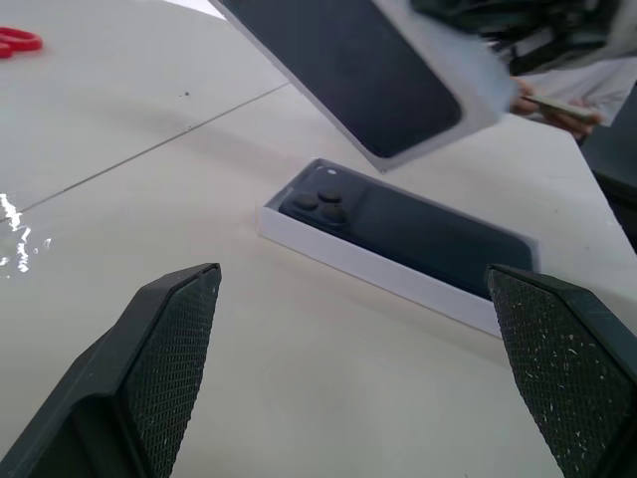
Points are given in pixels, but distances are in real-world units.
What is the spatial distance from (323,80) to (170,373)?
14.6 cm

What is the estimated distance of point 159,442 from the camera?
6.7 centimetres

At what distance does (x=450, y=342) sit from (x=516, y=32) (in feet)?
0.493

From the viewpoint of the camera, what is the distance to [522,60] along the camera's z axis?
0.186 metres

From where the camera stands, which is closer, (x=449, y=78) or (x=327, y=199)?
(x=449, y=78)

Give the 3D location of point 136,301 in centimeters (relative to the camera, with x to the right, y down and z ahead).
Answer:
(-3.4, 1.1, 7.2)

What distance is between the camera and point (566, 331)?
7.1 centimetres

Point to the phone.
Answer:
[399, 229]

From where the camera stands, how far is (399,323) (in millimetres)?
207

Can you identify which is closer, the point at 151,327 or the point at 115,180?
the point at 151,327

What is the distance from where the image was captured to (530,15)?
16.5 cm

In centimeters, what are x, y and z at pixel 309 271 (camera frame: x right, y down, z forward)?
(-0.6, 1.7, 22.5)

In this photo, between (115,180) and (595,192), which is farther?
(595,192)

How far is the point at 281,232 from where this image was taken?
0.236 metres

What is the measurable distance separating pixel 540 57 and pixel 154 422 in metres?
0.215

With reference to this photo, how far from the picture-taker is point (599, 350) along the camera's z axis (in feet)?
0.205

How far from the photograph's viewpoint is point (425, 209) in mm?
264

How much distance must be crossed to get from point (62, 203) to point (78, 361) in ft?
0.680
